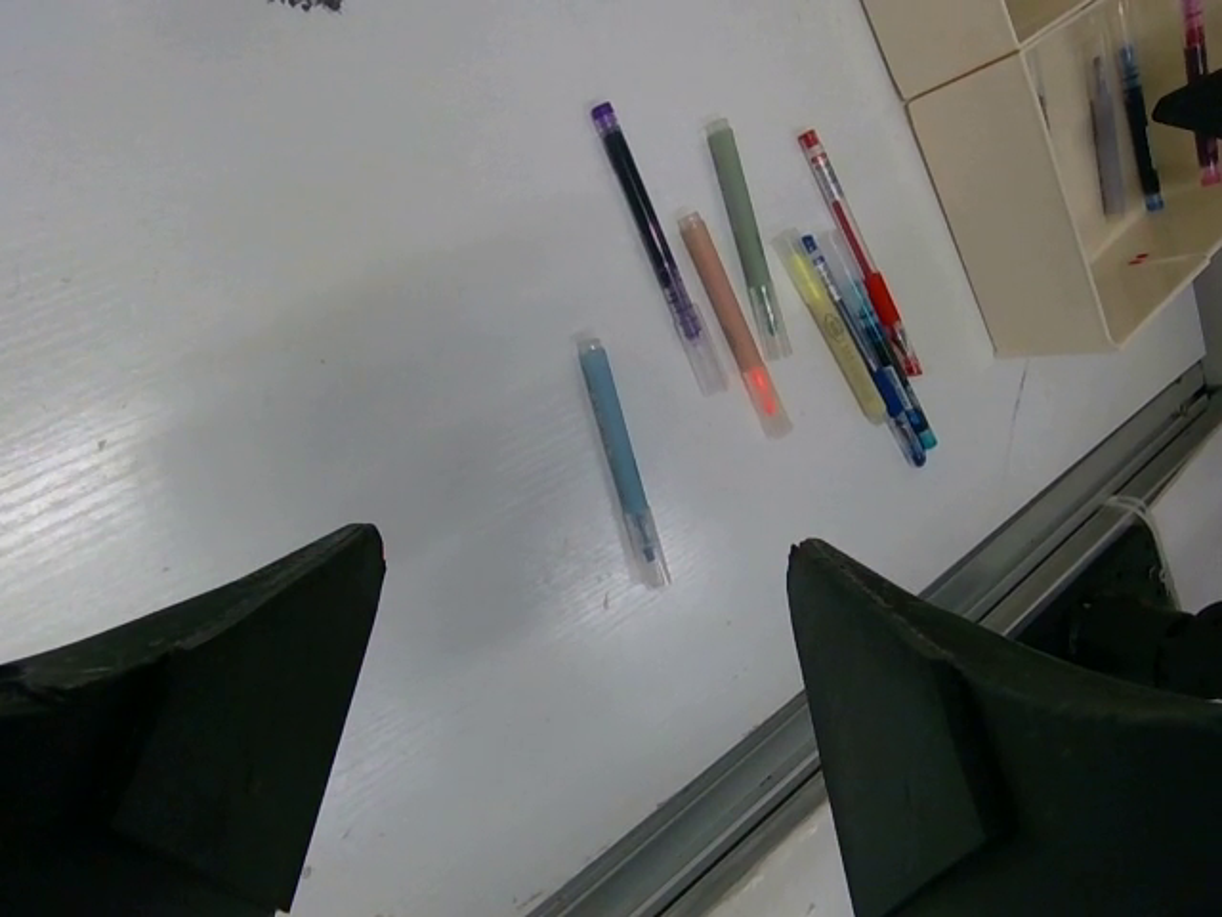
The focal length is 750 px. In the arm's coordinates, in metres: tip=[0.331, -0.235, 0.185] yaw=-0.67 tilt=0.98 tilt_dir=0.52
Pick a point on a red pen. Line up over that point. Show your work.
Red pen: at (881, 297)
Where the gripper would land: (394, 504)
Gap right in the picture ≈ 0.258 m
Gap up in the picture ≈ 0.109 m
Picture right, in the arm's axes = (cos(yaw), sin(yaw)) = (cos(-0.67), sin(-0.67)) = (0.784, -0.621)
Picture up, in the arm's axes = (-sin(yaw), cos(yaw)) = (0.621, 0.784)
Move = gap right × picture right + gap up × picture up = 0.258 × (0.784, -0.621) + 0.109 × (0.621, 0.784) = (0.270, -0.075) m
Target = tip + move = (0.331, -0.235) + (0.270, -0.075) = (0.601, -0.310) m
Distance to move = √(0.270² + (-0.075)²) = 0.280 m
Lined up before the move (within 0.02 m)? 0.280 ≥ 0.02, so no
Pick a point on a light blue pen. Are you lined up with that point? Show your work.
Light blue pen: at (596, 367)
Where the gripper would land: (394, 504)
Gap right in the picture ≈ 0.087 m
Gap up in the picture ≈ 0.060 m
Picture right, in the arm's axes = (cos(yaw), sin(yaw)) = (cos(-0.67), sin(-0.67)) = (0.784, -0.621)
Picture up, in the arm's axes = (-sin(yaw), cos(yaw)) = (0.621, 0.784)
Move = gap right × picture right + gap up × picture up = 0.087 × (0.784, -0.621) + 0.060 × (0.621, 0.784) = (0.105, -0.007) m
Target = tip + move = (0.331, -0.235) + (0.105, -0.007) = (0.436, -0.242) m
Distance to move = √(0.105² + (-0.007)²) = 0.105 m
Lined up (within 0.02 m)? 0.105 ≥ 0.02, so no
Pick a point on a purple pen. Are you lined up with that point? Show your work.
Purple pen: at (694, 333)
Where the gripper would land: (394, 504)
Gap right in the picture ≈ 0.138 m
Gap up in the picture ≈ 0.079 m
Picture right, in the arm's axes = (cos(yaw), sin(yaw)) = (cos(-0.67), sin(-0.67)) = (0.784, -0.621)
Picture up, in the arm's axes = (-sin(yaw), cos(yaw)) = (0.621, 0.784)
Move = gap right × picture right + gap up × picture up = 0.138 × (0.784, -0.621) + 0.079 × (0.621, 0.784) = (0.157, -0.024) m
Target = tip + move = (0.331, -0.235) + (0.157, -0.024) = (0.488, -0.259) m
Distance to move = √(0.157² + (-0.024)²) = 0.159 m
Lined up (within 0.02 m)? 0.159 ≥ 0.02, so no
